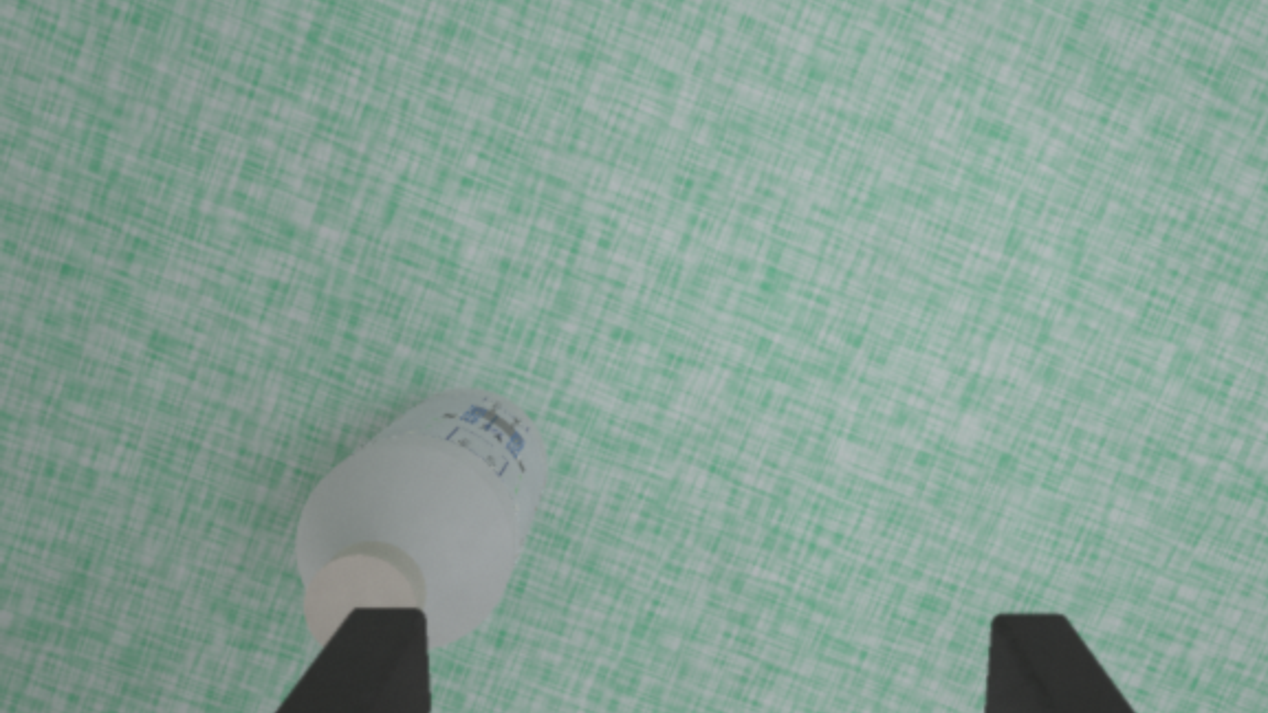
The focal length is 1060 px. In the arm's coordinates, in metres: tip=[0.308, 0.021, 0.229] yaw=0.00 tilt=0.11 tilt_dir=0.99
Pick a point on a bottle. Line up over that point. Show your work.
Bottle: at (423, 516)
Spot straight below the gripper: (671, 396)
Offset right in the image ≈ -0.077 m
Offset up in the image ≈ -0.014 m
Image right, in the arm's axes = (cos(yaw), sin(yaw)) = (cos(0.00), sin(0.00)) = (1.000, 0.000)
Image up, in the arm's axes = (-sin(yaw), cos(yaw)) = (0.000, 1.000)
Move = offset right × image right + offset up × image up = -0.077 × (1.000, 0.000) + (-0.014) × (0.000, 1.000) = (-0.077, -0.014) m
Goal = tip + move = (0.308, 0.021) + (-0.077, -0.014) = (0.231, 0.007) m
Length of the move = √((-0.077)² + (-0.014)²) = 0.078 m
Lined up before the move (within 0.02 m)? 0.078 ≥ 0.02, so no
